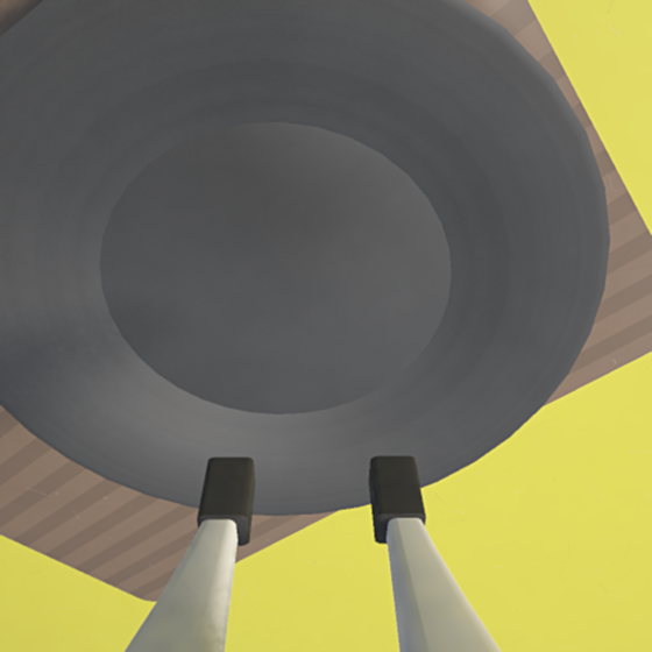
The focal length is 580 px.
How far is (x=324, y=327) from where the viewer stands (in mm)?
226

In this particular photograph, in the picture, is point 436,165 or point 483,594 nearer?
point 436,165

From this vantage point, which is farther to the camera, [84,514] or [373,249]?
[84,514]

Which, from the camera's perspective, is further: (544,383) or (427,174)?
(544,383)

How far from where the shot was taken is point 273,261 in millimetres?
206

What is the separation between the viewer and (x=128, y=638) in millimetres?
389

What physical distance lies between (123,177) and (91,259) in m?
0.03

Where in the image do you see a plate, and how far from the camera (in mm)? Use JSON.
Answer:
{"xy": [286, 240], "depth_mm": 201}

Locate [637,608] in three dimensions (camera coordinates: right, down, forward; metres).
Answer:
(0.208, 0.188, 0.388)

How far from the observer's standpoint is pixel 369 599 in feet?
1.21

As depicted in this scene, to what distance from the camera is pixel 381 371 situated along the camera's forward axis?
241 mm

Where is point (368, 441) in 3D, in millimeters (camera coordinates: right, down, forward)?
(19, 51, 257)

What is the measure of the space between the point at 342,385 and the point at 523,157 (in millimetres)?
117

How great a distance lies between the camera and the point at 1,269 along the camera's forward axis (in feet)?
0.63

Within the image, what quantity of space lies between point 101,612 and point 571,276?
13.52 inches

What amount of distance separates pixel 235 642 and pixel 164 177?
0.34m

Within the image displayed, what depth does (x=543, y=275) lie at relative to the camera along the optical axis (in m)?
0.20

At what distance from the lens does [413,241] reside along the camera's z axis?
204mm
